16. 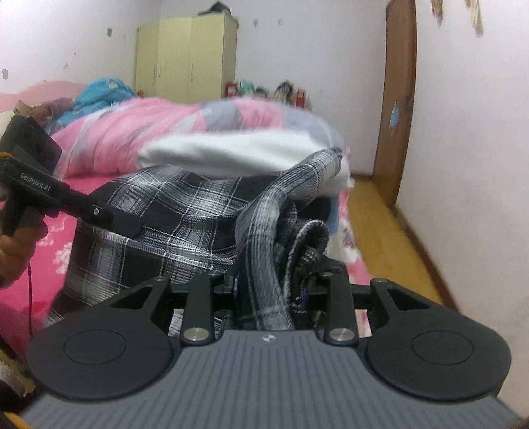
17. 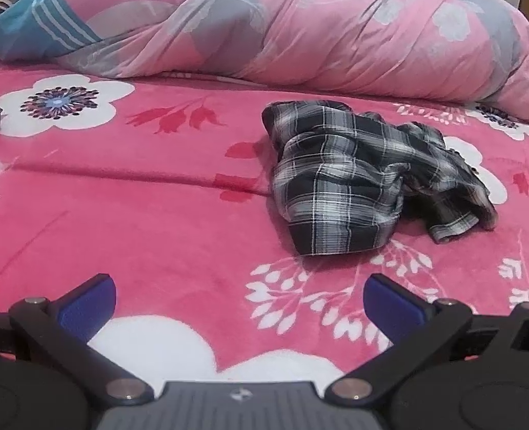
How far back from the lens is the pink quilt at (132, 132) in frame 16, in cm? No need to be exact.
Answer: 81
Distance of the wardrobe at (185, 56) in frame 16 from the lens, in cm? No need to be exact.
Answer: 207
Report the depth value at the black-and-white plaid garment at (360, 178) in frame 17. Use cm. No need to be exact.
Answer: 36
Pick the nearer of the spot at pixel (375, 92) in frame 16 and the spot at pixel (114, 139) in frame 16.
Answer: spot at pixel (114, 139) in frame 16
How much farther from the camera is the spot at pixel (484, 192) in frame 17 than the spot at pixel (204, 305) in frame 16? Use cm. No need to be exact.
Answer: 34
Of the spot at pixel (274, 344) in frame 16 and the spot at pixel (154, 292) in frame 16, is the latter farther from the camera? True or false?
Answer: True
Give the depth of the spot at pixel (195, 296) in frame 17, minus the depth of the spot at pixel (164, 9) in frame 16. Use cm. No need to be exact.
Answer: -190
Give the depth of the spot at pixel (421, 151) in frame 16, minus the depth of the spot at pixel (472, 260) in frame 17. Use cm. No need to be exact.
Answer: 108
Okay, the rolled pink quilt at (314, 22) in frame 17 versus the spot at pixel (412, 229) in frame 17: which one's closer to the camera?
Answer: spot at pixel (412, 229) in frame 17
